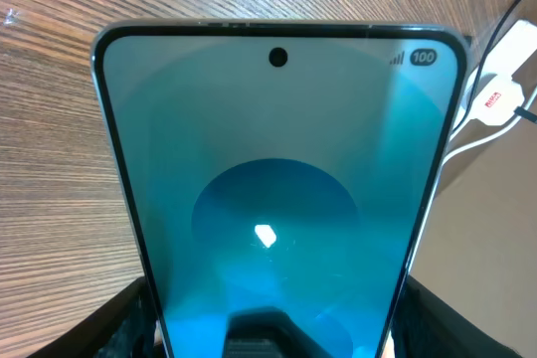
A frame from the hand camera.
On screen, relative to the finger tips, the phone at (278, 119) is higher.
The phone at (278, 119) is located 54 mm from the end effector's fingertips.
